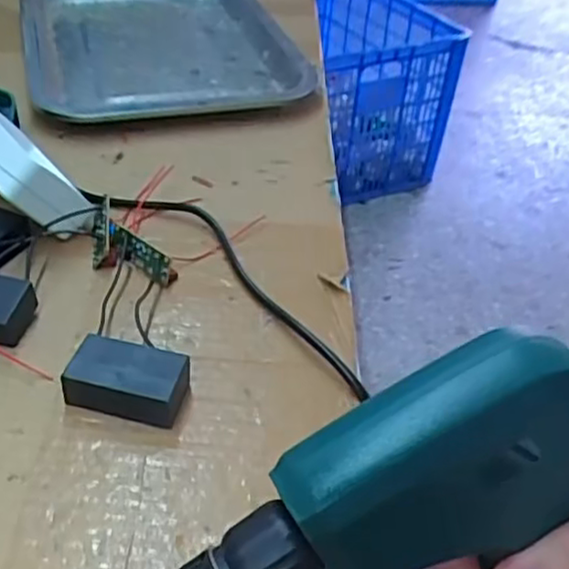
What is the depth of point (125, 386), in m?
0.29
